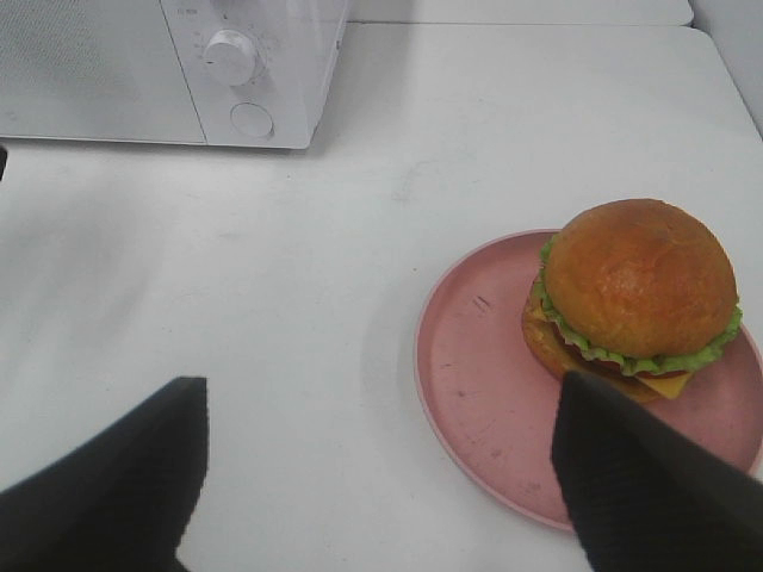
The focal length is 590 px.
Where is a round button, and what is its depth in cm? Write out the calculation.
Pixel: (250, 118)
Opposite edges: (231, 120), (272, 120)
Span in the image = 272 - 231 = 41 px
Real span: about 3.5 cm
Depth = focal length * real span / span in the image = 590 * 3.5 / 41 = 50.4 cm
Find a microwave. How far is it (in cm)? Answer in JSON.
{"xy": [186, 72], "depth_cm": 47.0}
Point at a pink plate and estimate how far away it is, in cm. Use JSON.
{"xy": [489, 398], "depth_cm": 38.2}
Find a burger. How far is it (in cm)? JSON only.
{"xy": [632, 304], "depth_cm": 31.6}
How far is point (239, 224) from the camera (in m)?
0.491
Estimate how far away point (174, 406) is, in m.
0.100
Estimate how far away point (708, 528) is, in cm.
7.1
